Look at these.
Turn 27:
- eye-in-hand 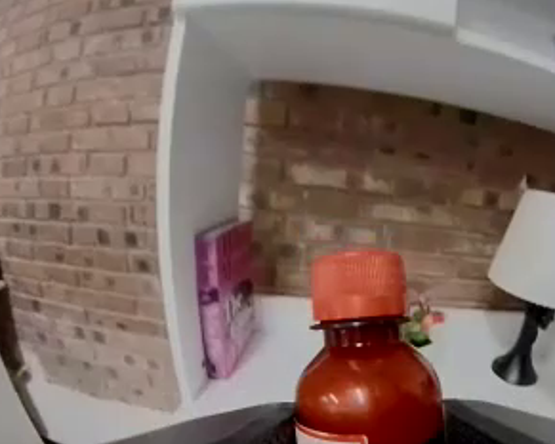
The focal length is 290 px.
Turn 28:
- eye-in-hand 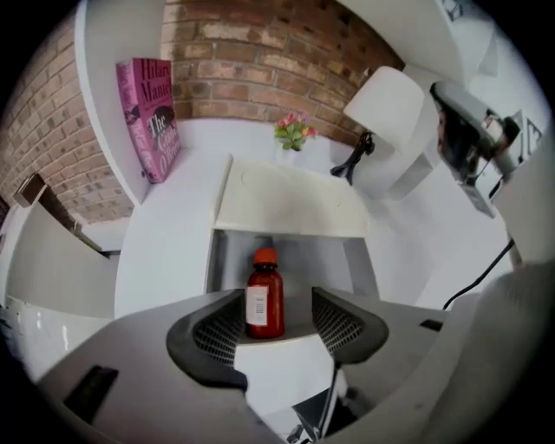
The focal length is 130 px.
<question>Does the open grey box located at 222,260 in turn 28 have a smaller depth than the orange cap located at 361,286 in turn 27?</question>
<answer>no</answer>
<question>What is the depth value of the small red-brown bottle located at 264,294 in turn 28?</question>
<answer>127 millimeters</answer>
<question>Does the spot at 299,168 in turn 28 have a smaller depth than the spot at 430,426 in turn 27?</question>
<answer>no</answer>
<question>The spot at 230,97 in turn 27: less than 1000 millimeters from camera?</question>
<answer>yes</answer>
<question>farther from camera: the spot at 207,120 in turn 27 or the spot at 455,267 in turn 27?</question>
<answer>the spot at 455,267 in turn 27</answer>
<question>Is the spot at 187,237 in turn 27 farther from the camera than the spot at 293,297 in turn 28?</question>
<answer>yes</answer>
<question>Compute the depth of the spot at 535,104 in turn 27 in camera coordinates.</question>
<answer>321 millimeters</answer>
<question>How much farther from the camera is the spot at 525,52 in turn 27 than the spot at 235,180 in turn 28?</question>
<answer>41 millimeters</answer>
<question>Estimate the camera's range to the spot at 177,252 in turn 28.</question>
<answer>174 millimeters</answer>
